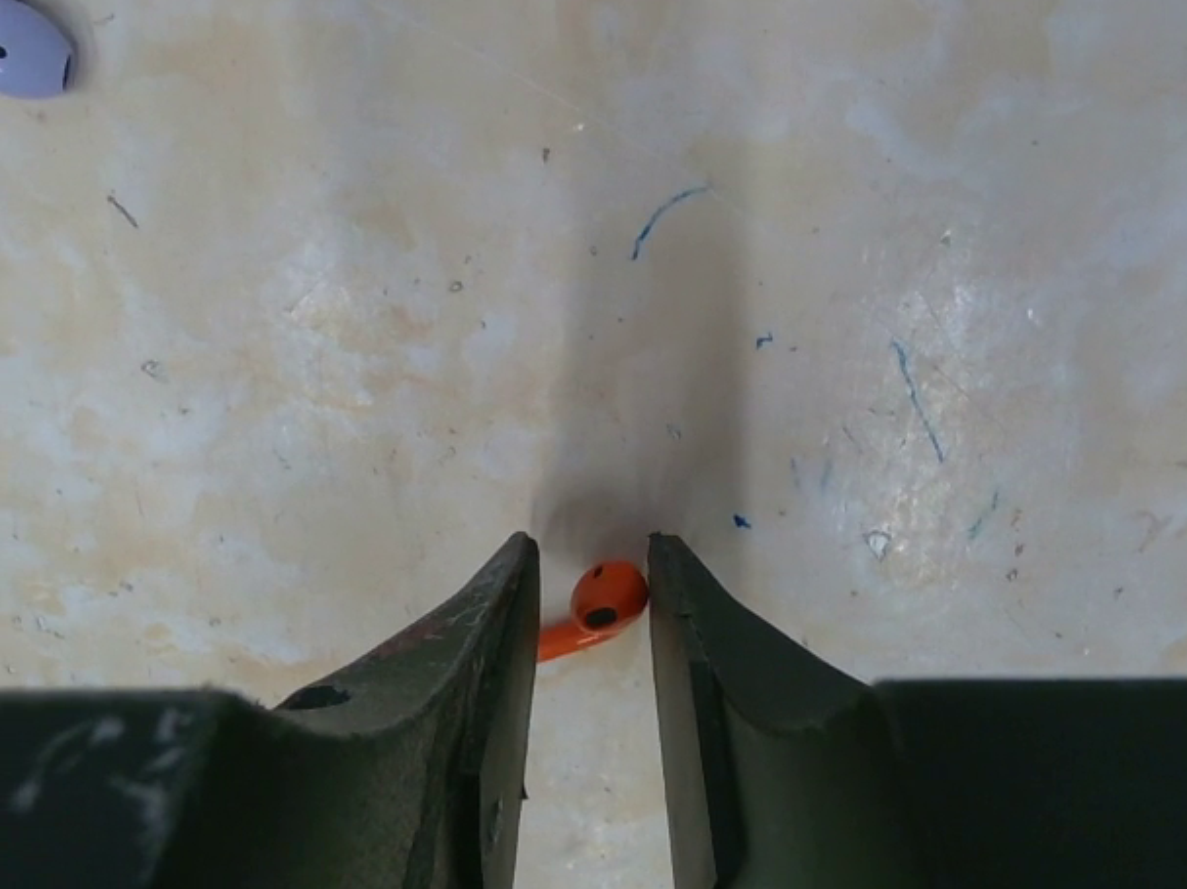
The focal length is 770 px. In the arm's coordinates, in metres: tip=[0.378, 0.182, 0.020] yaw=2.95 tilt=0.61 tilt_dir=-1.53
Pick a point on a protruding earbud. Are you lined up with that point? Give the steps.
Protruding earbud: at (34, 55)
Spot straight below the gripper: (602, 537)
Error right in the image ≈ -0.100 m
Error up in the image ≈ 0.088 m
Image right, in the arm's axes = (cos(yaw), sin(yaw)) = (cos(2.95), sin(2.95)) = (-0.982, 0.190)
Image up, in the arm's axes = (-sin(yaw), cos(yaw)) = (-0.190, -0.982)
Move = error right × image right + error up × image up = -0.100 × (-0.982, 0.190) + 0.088 × (-0.190, -0.982) = (0.081, -0.105) m
Target = tip + move = (0.378, 0.182) + (0.081, -0.105) = (0.459, 0.077) m
Distance to move = √(0.081² + (-0.105)²) = 0.133 m
Lined up (within 0.02 m)? 0.133 ≥ 0.02, so no
